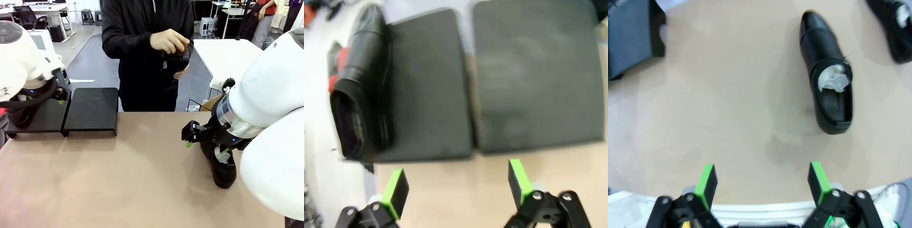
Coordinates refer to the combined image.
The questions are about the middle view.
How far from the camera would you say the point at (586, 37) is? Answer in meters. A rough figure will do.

0.22 meters.

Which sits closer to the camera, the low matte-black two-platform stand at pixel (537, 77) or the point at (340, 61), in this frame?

The low matte-black two-platform stand at pixel (537, 77).

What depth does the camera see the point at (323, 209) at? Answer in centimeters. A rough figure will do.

160 centimeters.

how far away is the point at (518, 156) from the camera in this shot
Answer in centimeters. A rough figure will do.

33 centimeters.

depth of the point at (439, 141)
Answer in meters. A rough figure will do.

0.30 meters.

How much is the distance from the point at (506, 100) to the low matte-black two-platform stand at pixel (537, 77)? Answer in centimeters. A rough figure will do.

6 centimeters.

